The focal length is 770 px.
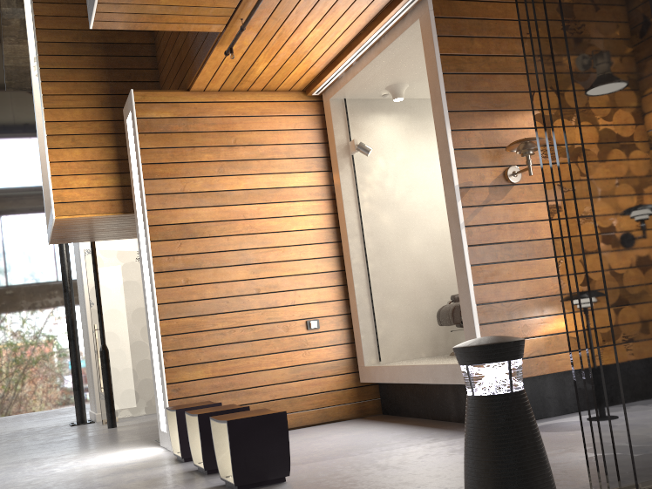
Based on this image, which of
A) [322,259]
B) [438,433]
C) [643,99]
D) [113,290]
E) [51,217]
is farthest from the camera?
[113,290]

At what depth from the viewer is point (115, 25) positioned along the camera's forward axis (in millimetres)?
5336

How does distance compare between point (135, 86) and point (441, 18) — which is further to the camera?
point (135, 86)

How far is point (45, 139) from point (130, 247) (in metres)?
3.83

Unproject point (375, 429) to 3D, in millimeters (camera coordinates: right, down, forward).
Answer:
(389, 1461, 6052)

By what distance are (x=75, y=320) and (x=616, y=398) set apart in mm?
9426

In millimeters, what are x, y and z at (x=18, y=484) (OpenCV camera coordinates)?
(-2226, 1736, 5493)

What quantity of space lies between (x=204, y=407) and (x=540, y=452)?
330 centimetres

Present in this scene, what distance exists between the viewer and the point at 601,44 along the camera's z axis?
269cm

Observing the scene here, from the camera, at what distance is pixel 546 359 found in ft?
17.5

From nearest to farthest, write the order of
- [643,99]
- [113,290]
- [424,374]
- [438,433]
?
[643,99], [438,433], [424,374], [113,290]

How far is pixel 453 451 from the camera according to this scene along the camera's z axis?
4.55 m

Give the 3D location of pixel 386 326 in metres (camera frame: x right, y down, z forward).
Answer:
(0.55, 0.74, 6.98)

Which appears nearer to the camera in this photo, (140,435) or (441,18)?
(441,18)

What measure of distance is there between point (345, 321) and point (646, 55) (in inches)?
181

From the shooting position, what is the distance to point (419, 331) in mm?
7094

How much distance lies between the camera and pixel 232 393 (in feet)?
21.5

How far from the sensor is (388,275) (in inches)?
278

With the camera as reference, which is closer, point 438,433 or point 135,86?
point 438,433

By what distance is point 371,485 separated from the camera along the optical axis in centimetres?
387

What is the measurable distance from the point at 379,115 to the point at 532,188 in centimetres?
219

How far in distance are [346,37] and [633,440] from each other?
433 centimetres

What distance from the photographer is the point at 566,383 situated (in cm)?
556
